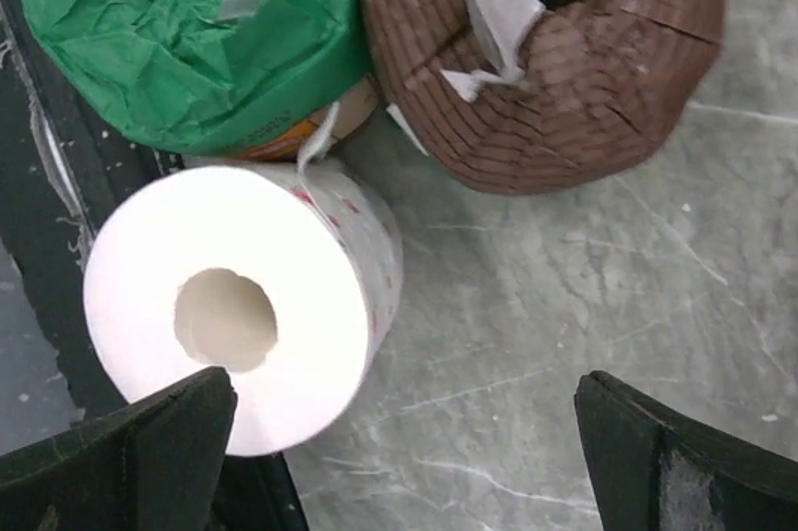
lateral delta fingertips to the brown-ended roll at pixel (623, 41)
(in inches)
Roughly 2.3 in to the right.

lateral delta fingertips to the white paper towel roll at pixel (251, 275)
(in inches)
Roughly 2.3 in to the left.

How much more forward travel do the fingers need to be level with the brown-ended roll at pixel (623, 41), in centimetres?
Roughly 8.5 cm ahead of the tips.

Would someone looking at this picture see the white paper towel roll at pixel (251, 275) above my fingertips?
Yes.

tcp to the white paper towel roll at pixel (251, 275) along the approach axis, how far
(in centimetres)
5.8 cm.

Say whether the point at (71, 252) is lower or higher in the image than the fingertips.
In the image, the point at (71, 252) appears higher than the fingertips.

